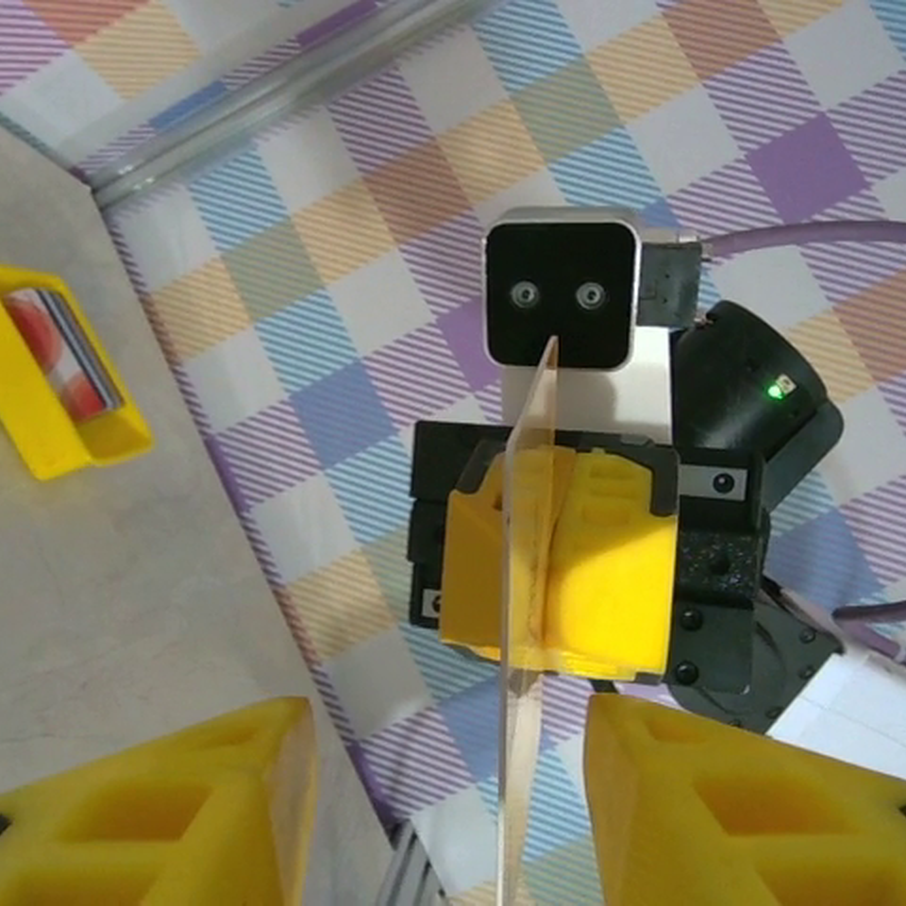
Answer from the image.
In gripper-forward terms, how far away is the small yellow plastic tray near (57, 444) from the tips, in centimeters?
31.9

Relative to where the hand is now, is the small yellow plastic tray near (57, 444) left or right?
left

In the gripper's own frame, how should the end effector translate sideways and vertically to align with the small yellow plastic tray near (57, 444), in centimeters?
22.3 left and 10.9 down

